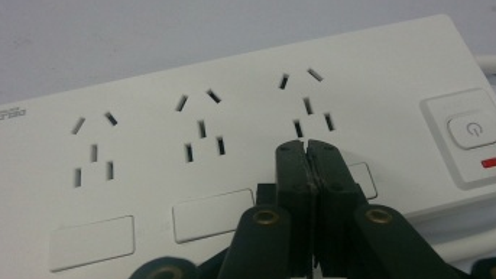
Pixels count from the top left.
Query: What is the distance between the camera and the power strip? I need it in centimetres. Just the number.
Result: 12.3
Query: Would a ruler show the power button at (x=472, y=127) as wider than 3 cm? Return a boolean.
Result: false
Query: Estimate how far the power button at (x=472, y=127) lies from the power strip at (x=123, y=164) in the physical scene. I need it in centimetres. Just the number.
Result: 13.5
